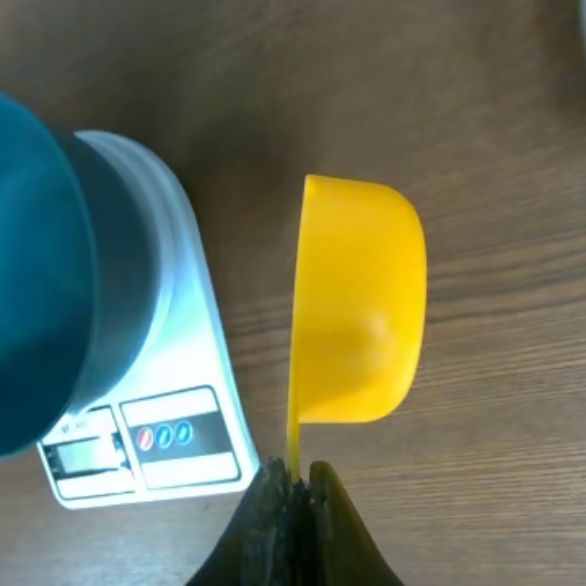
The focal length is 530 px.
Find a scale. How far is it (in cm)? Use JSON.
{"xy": [155, 446], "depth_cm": 30.7}
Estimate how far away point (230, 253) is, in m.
0.30
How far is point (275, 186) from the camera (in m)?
0.29
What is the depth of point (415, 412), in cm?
26.4
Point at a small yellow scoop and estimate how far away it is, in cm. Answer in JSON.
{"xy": [358, 326], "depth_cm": 10.9}
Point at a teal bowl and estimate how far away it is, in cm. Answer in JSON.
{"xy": [4, 271], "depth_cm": 31.8}
